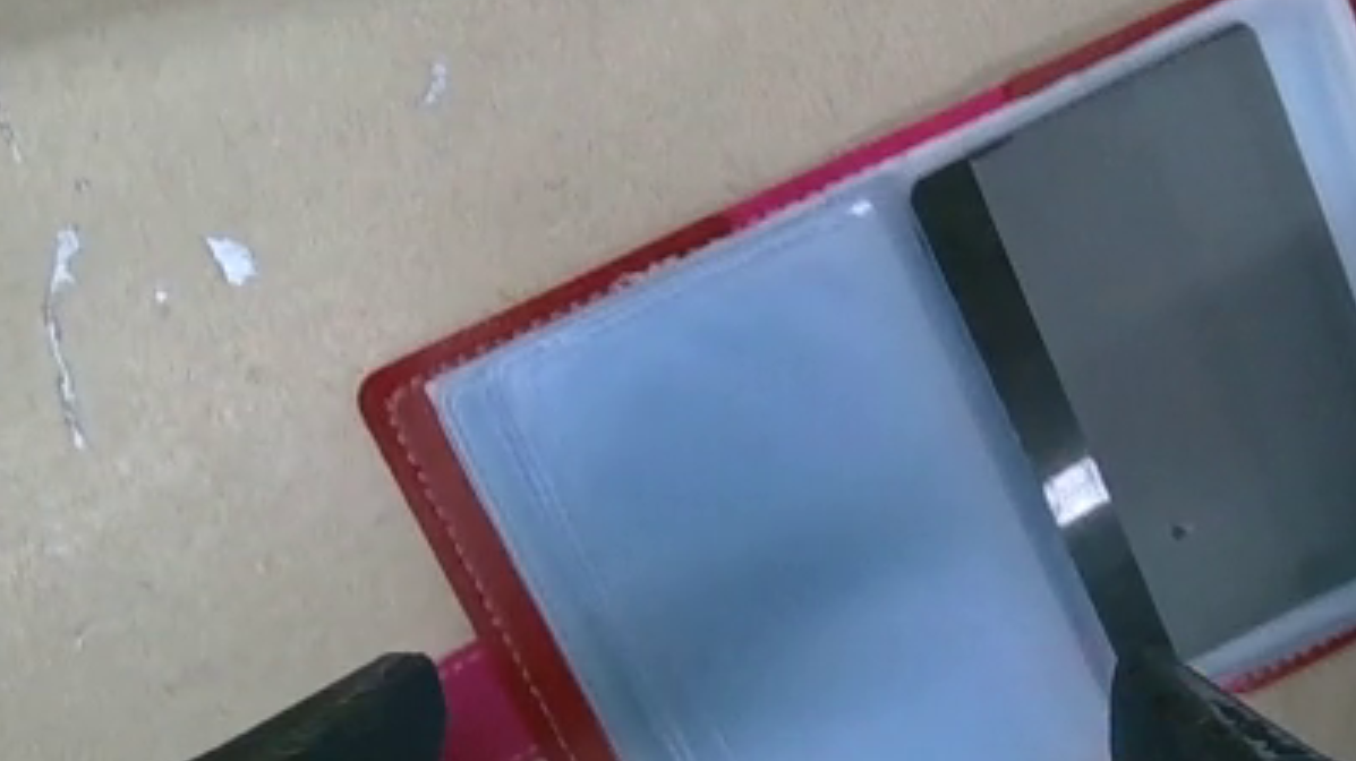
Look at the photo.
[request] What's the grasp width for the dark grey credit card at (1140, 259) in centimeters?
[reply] 5.4 centimeters
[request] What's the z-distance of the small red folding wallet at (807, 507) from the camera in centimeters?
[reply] 19.1 centimeters
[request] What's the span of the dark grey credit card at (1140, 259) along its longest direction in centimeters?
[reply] 8.5 centimeters
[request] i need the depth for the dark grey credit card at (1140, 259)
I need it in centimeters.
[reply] 19.2 centimeters
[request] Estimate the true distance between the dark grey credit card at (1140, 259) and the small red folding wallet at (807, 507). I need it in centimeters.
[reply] 6.0 centimeters
